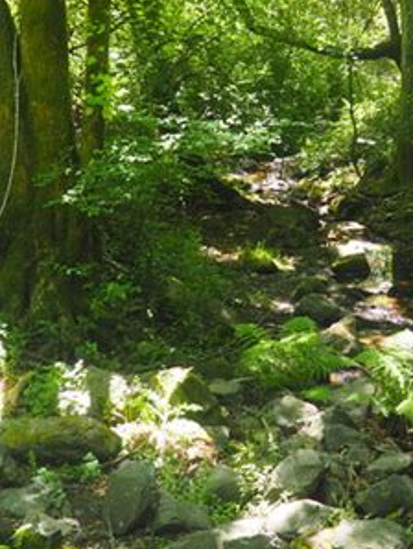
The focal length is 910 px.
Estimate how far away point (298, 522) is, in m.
4.379
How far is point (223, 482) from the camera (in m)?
4.629
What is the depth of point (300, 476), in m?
4.750
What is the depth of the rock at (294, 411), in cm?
569.5
